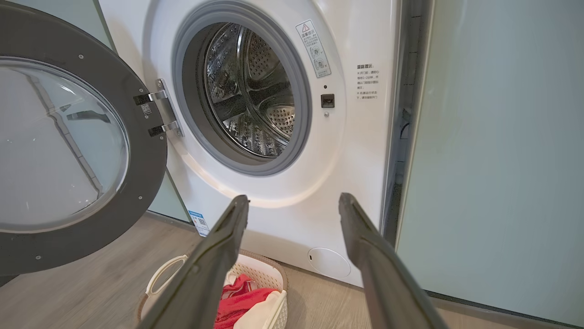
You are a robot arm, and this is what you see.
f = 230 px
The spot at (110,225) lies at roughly 478mm from the camera.
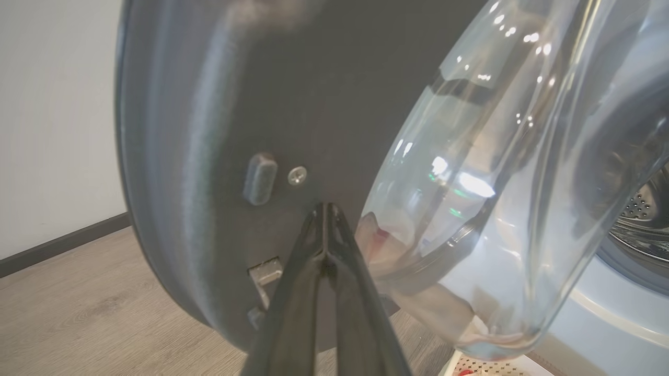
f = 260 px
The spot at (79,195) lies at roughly 661mm from the camera.
